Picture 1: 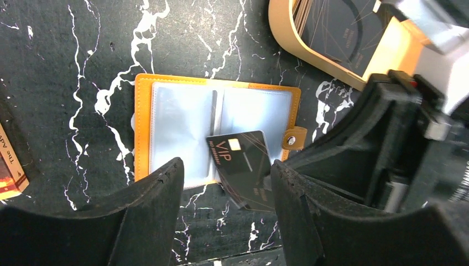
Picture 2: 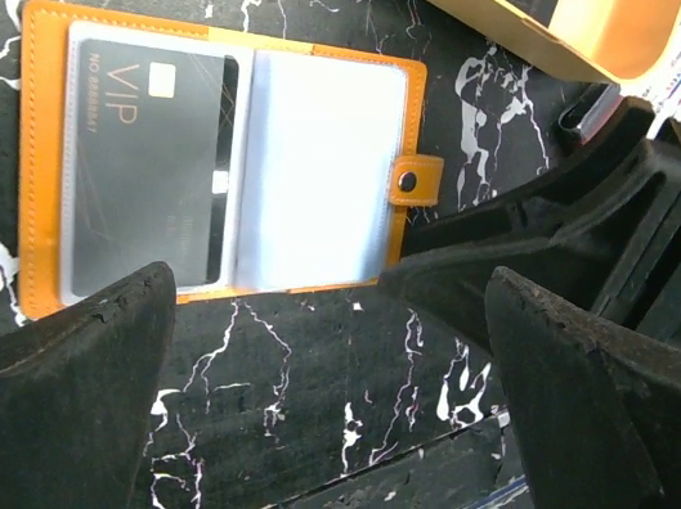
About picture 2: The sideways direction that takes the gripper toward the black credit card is left.
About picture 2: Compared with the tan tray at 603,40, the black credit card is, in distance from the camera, closer.
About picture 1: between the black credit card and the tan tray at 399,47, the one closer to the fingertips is the black credit card.
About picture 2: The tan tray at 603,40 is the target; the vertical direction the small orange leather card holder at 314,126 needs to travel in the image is up.
